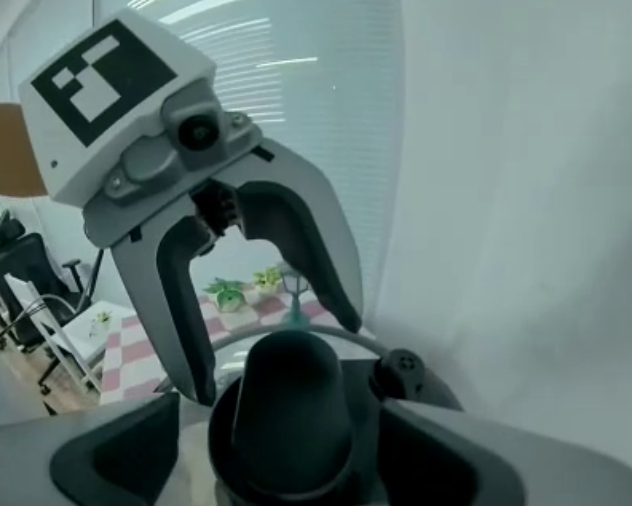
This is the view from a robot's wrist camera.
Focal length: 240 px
Let me know the depth of the surface at (90, 320). [m]
Around 0.901 metres.
depth check: the surface at (441, 305) vs the surface at (401, 88), which is farther
The surface at (441, 305).
From the camera, how far is the surface at (176, 192)? [m]
Around 0.117 metres.
How far from the camera would you say the surface at (479, 176) is? [m]
Around 0.577 metres.
Judging by depth only, is the surface at (270, 189) nearer to the viewer than the surface at (498, 332)? (Y/N)
Y.
What's the 3D distance the surface at (270, 189) to the surface at (479, 176)? [m]
Around 0.652 metres.
Estimate, in the real 3D scene, the distance from the surface at (498, 332) to the surface at (441, 305). [m]
Around 0.228 metres.
